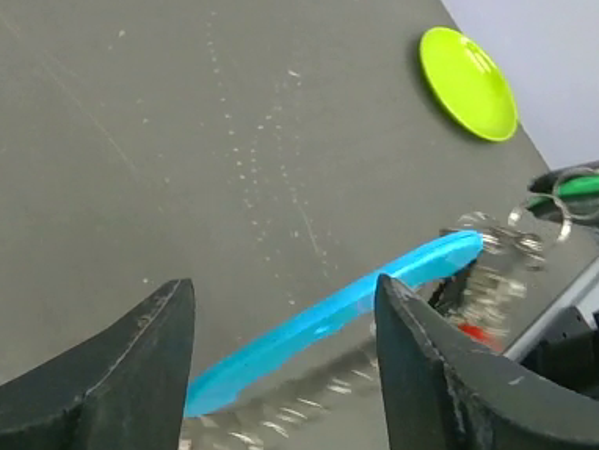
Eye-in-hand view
point <453, 58> range from camera	0.722 metres
point <160, 71> distance from lens	0.465 metres
lens-to-point <98, 121> distance	0.415 metres
front-most of point <14, 215>, point <532, 35>	point <14, 215>
viewer distance to point <584, 33>	0.737 metres
depth of point <546, 261>	0.665 metres
